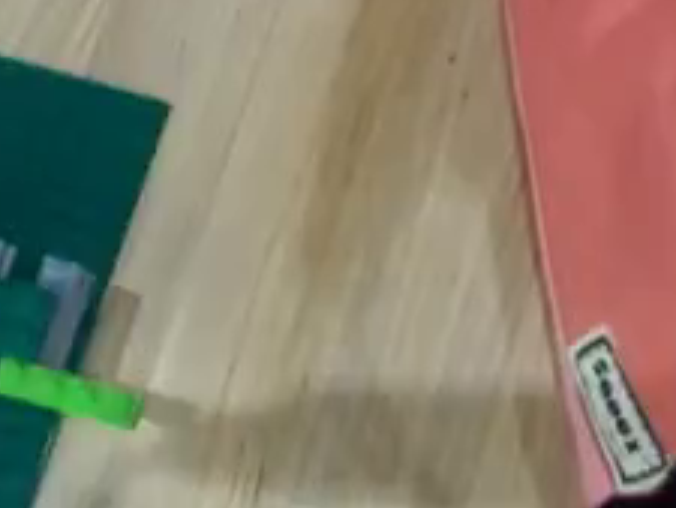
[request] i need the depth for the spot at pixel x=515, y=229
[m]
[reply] 0.301 m
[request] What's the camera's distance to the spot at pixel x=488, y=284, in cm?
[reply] 29.9 cm
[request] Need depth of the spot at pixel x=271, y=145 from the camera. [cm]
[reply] 31.9 cm
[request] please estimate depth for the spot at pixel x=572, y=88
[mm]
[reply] 237 mm
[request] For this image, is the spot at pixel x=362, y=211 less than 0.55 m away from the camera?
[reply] yep
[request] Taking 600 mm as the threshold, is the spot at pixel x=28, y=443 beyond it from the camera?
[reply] nope
